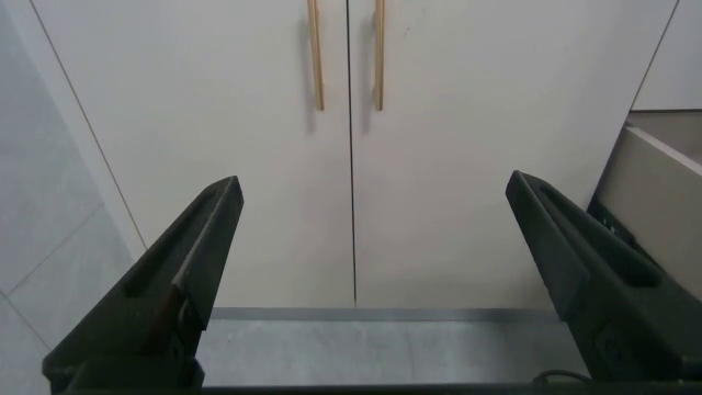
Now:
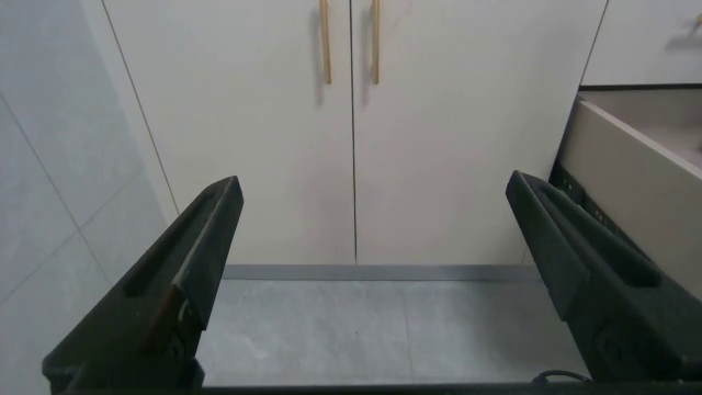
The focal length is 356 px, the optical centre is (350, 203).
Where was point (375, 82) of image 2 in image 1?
[379, 108]
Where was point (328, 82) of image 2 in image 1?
[320, 107]
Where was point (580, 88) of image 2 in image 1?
[631, 111]
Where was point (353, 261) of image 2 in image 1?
[352, 304]
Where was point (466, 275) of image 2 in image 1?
[482, 320]
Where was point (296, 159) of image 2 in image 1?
[284, 195]
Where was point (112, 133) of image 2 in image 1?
[57, 169]
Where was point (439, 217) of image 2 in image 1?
[452, 258]
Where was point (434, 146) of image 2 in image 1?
[449, 180]
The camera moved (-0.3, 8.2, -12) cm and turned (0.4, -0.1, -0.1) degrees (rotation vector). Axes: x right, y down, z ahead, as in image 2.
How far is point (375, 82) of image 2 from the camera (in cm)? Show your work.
Same point in image 1: (379, 108)
Lens distortion: small
Corrected for the turn = (379, 108) rotated by (-0.4, 0.1, 0.1) degrees = (380, 111)
Disparity in y = 111 - 82 = 29 px
Pixels from centre = 111 - 203 = -92 px
Depth = (focal length × move down - pixels from centre × move ahead) / disparity = (356 × 8.2 - (-92) × (-12)) / 29 = (2919.2 - 1104) / 29 = 1815.2 / 29 = 62.6 cm
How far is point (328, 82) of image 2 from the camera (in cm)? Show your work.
Same point in image 1: (320, 107)
Lens distortion: small
Corrected for the turn = (320, 107) rotated by (-0.4, 0.1, 0.1) degrees = (321, 110)
Disparity in y = 110 - 82 = 28 px
Pixels from centre = 110 - 203 = -93 px
Depth = (focal length × move down - pixels from centre × move ahead) / disparity = (356 × 8.2 - (-93) × (-12)) / 28 = (2919.2 - 1116) / 28 = 1803.2 / 28 = 64.4 cm
